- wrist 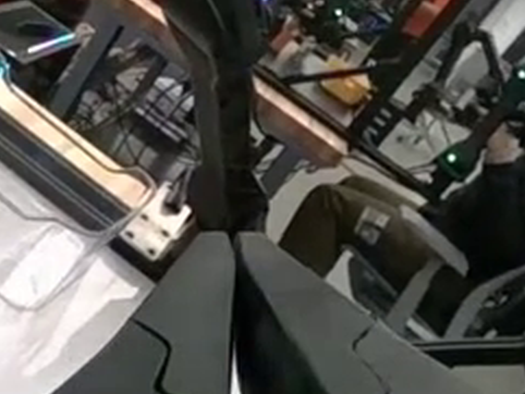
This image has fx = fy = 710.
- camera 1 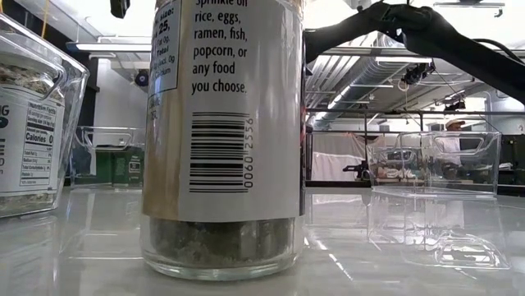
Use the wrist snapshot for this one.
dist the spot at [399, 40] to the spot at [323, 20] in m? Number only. 0.42
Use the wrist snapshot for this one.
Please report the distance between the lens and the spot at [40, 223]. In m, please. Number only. 0.72
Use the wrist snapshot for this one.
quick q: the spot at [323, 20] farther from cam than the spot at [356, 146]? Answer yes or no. yes
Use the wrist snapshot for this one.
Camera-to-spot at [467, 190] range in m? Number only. 2.05
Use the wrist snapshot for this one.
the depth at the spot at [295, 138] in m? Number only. 1.81
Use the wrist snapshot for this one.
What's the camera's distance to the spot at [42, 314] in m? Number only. 0.62
